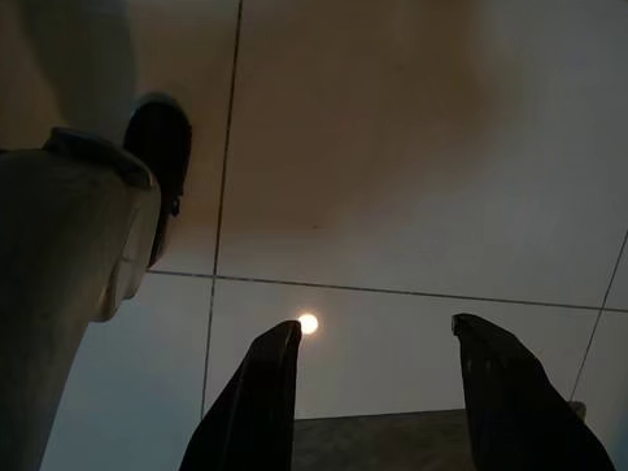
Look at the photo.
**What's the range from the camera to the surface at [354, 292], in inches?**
About 27.0 inches

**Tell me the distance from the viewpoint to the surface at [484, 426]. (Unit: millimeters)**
About 87 millimeters

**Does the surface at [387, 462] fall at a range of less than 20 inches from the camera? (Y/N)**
N

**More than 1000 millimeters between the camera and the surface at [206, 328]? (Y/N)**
N

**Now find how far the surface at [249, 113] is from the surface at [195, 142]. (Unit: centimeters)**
About 6.8 centimeters

